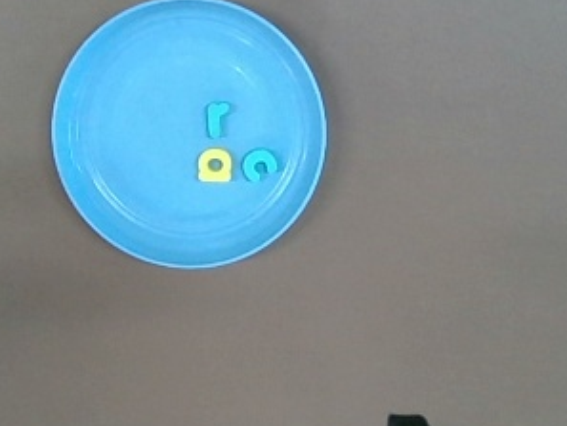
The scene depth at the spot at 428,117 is 556 mm.
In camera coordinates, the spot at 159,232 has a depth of 553 mm.
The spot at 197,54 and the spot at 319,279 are 196 mm apart.
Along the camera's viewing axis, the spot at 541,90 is 557 mm out.
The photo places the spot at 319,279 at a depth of 581 mm.
